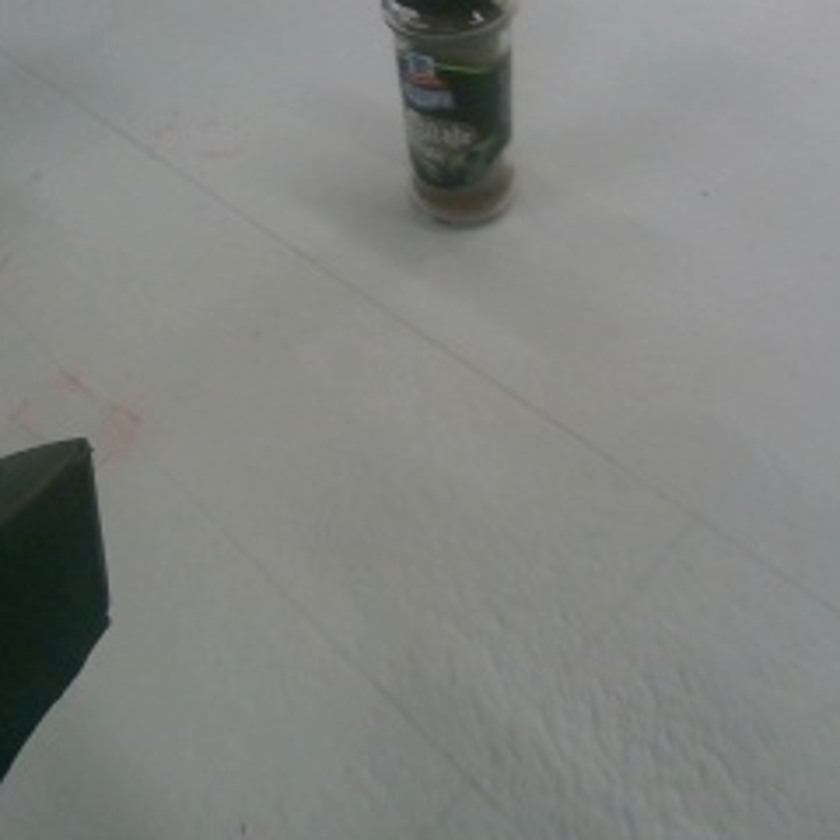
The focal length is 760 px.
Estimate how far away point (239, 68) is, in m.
0.372
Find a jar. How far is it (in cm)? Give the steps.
Pixel: (453, 117)
Endpoints: (404, 113), (509, 113)
Apparent span = 509 - 404 = 105 px
Physical span ~ 3.5 cm
Depth = focal length * physical span / apparent span = 760 * 3.5 / 105 = 25.3 cm
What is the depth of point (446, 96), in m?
0.240
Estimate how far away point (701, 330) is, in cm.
24.6
